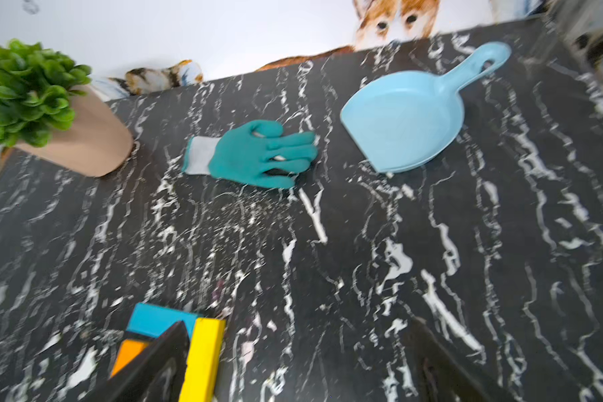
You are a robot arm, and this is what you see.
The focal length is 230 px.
Operator: From the wrist camera's point of view, how high or low is the potted plant relative to the gripper's aim? Round it.
Robot: up: 0.05 m
Operator: In which lateral direction, left or right, does the glove sit relative to the gripper?
Robot: left
Operator: I'm aiming for the potted plant: left or right from here?
Robot: left
Operator: Compute the lateral displacement of the yellow block at (197, 364) from the center of the fingertips. Round it.
Robot: left: 0.11 m
Operator: Give the along-axis distance from the fingertip plane to the orange block at (132, 346). Round it.
Robot: 0.10 m
Operator: How far does the hand have to reach forward to get level with the yellow block at (197, 364)? Round it.
Robot: 0.08 m
Operator: Give the along-axis distance from the fingertip plane to the potted plant. Round it.
Robot: 0.24 m
Operator: how far left right up down to get on the orange block at (132, 346)
Round it.
Robot: left: 0.20 m, down: 0.17 m
